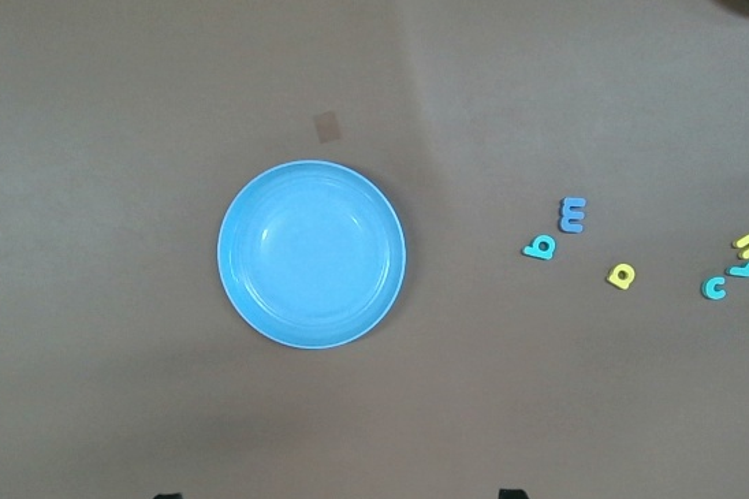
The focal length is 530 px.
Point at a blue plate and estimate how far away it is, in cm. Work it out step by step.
Pixel: (312, 253)
Edge pixels: (269, 169), (354, 339)
Size in pixels = √((354 - 269)² + (339 - 169)²) = 190 px
Real size ≈ 19.9 cm
Distance = focal length × real size / size in pixels = 530 × 19.9 / 190 = 55.5 cm
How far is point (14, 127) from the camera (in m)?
0.558
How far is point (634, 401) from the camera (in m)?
0.605
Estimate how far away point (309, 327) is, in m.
0.581
